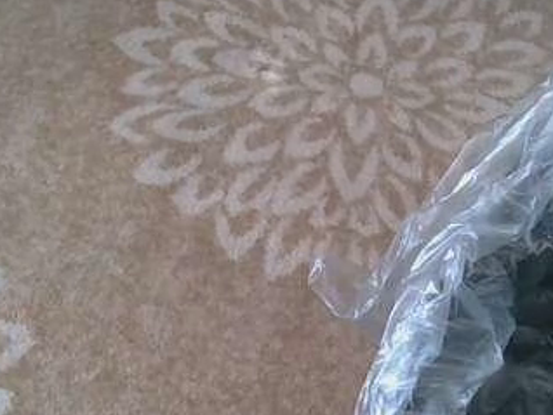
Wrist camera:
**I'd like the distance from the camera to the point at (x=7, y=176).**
56.5 cm

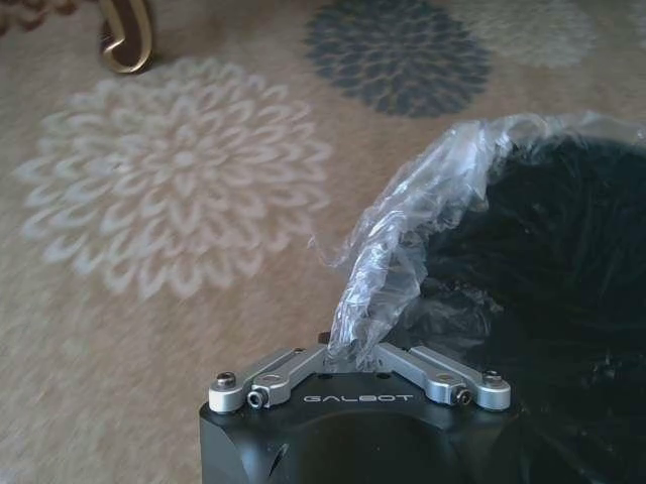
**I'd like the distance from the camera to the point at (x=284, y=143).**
63.3 cm

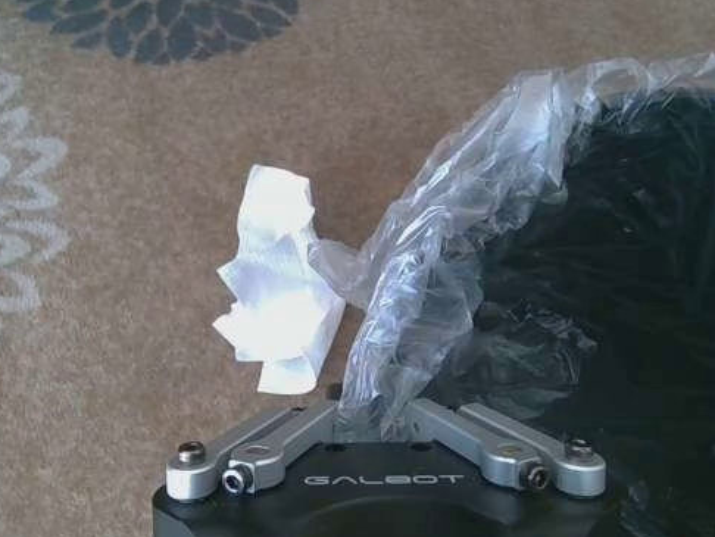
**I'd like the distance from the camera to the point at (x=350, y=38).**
64.2 cm

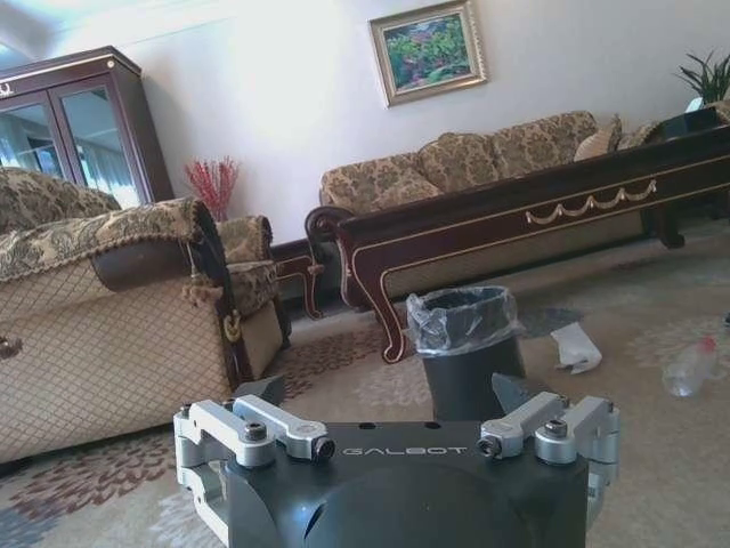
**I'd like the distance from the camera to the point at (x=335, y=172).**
318.5 cm

